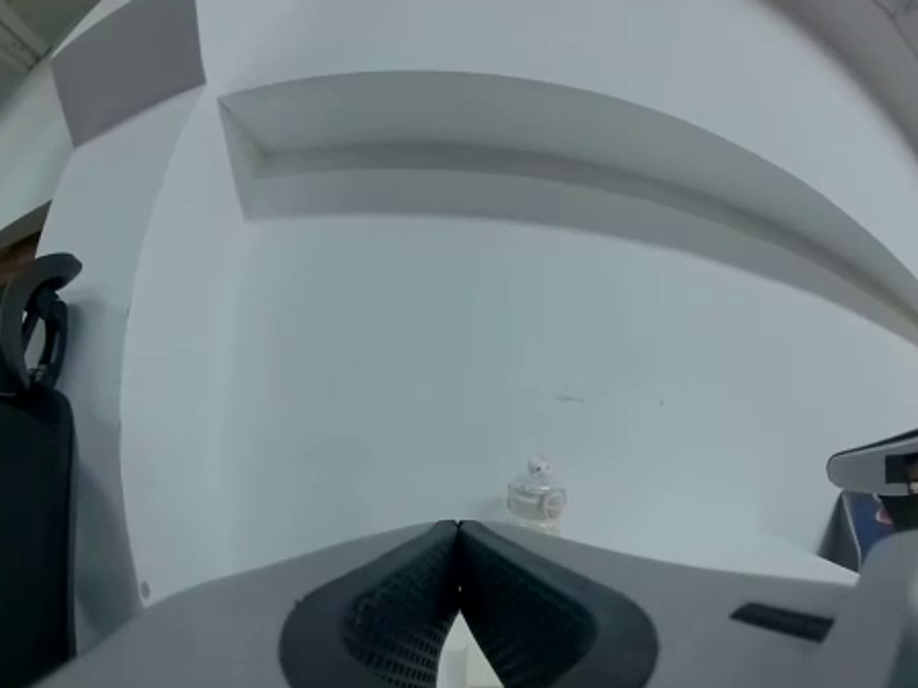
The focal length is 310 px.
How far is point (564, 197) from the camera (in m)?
0.465
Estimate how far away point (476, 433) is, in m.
0.445
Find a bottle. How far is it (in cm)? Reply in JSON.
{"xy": [537, 500], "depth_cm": 34.8}
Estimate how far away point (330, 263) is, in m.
0.446
